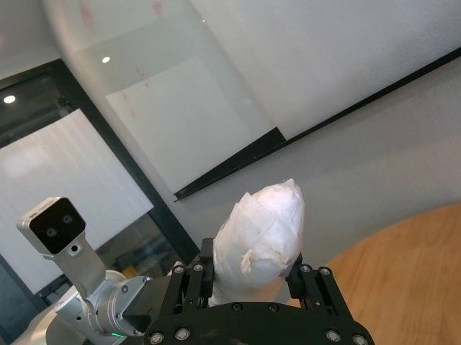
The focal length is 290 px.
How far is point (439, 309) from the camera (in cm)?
35.4
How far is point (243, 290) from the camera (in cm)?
14.5
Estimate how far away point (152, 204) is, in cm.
225.7
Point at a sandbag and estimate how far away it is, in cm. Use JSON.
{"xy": [263, 223], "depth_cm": 13.3}
